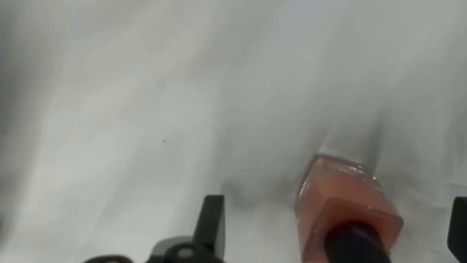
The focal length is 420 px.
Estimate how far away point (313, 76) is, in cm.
16.6
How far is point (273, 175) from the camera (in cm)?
17.9
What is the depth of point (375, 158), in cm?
17.5
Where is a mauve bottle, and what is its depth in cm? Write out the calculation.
Pixel: (340, 194)
Edges: (297, 222), (382, 192)
Size in pixels = √((382 − 297)² + (222 − 192)²) = 90 px
Actual size ≈ 3.4 cm
Distance from the camera = focal length × actual size / size in pixels = 420 × 3.4 / 90 = 15.9 cm
